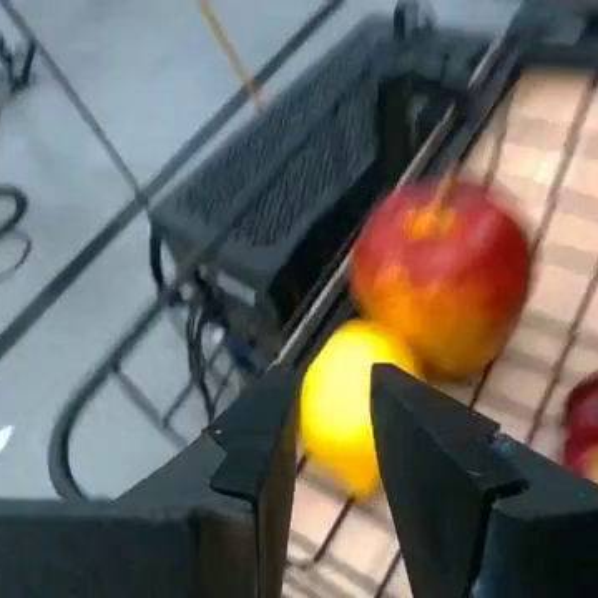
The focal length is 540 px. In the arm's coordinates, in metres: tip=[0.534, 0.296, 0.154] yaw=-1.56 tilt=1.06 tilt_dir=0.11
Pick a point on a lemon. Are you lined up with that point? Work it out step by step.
Lemon: pixel (359, 346)
Where the gripper would land if lowered straight down: (376, 573)
Offset right in the picture ≈ 0.005 m (measured in the arm's xy plane; from this camera angle, the point appears left of the landing spot)
Offset up in the picture ≈ 0.070 m
Picture right, in the arm's axes = (cos(yaw), sin(yaw)) = (cos(-1.56), sin(-1.56)) = (0.011, -1.000)
Picture up, in the arm's axes = (-sin(yaw), cos(yaw)) = (1.000, 0.011)
Move = offset right × picture right + offset up × picture up = 0.005 × (0.011, -1.000) + 0.070 × (1.000, 0.011) = (0.070, -0.004) m
New position = tip + move = (0.534, 0.296) + (0.070, -0.004) = (0.604, 0.292) m
Length of the move = √(0.070² + (-0.004)²) = 0.070 m
Lined up (within 0.02 m)? 0.070 ≥ 0.02, so no
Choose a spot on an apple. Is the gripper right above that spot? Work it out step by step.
Apple: pixel (441, 258)
Where the gripper would land if lowered straight down: (376, 573)
Offset right in the picture ≈ 0.039 m
Offset up in the picture ≈ 0.086 m
Picture right, in the arm's axes = (cos(yaw), sin(yaw)) = (cos(-1.56), sin(-1.56)) = (0.011, -1.000)
Picture up, in the arm's axes = (-sin(yaw), cos(yaw)) = (1.000, 0.011)
Move = offset right × picture right + offset up × picture up = 0.039 × (0.011, -1.000) + 0.086 × (1.000, 0.011) = (0.086, -0.038) m
New position = tip + move = (0.534, 0.296) + (0.086, -0.038) = (0.620, 0.258) m
Length of the move = √(0.086² + (-0.038)²) = 0.094 m
Lined up (within 0.02 m)? 0.094 ≥ 0.02, so no
